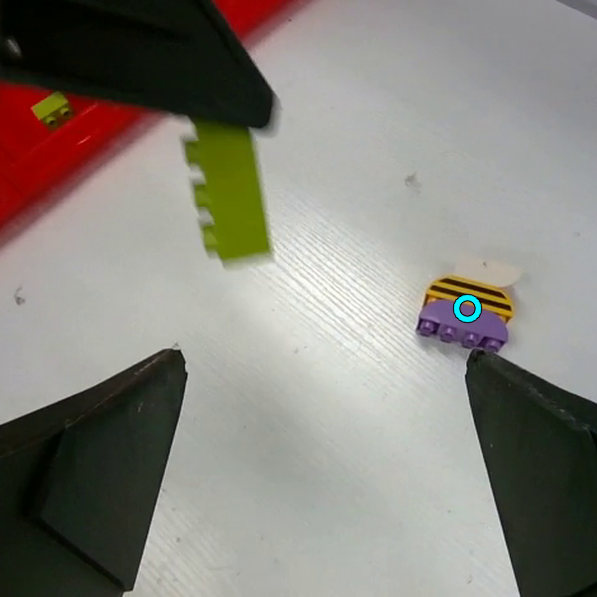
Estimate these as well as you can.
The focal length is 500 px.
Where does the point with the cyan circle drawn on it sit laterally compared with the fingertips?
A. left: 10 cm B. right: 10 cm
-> B
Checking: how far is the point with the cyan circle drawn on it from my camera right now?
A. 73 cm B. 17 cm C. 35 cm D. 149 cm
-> C
